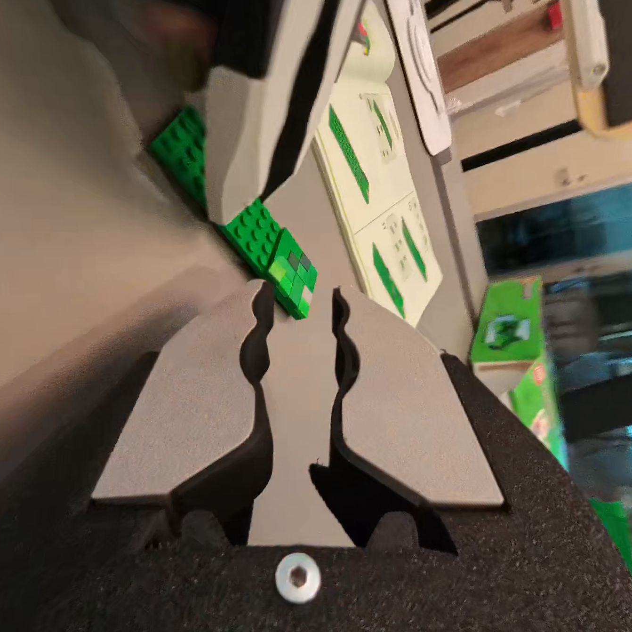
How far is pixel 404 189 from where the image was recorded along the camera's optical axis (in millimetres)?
359

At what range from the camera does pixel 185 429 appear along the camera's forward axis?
2.86 inches

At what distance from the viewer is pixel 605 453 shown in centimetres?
361.7

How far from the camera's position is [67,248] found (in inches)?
4.13

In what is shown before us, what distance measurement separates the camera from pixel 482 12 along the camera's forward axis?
3.04 metres

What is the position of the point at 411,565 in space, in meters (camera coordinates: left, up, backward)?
(-0.012, -0.033, -0.051)

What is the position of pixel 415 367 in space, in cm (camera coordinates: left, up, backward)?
(-2.3, -1.2, -9.1)

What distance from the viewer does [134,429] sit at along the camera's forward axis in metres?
0.07

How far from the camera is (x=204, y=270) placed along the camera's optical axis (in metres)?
0.14

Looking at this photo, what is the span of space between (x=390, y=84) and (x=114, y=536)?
1.388 feet

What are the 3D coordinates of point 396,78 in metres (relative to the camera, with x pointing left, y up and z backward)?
(-0.082, 0.245, -0.395)

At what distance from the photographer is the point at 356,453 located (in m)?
0.07

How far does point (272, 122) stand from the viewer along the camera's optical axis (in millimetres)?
114
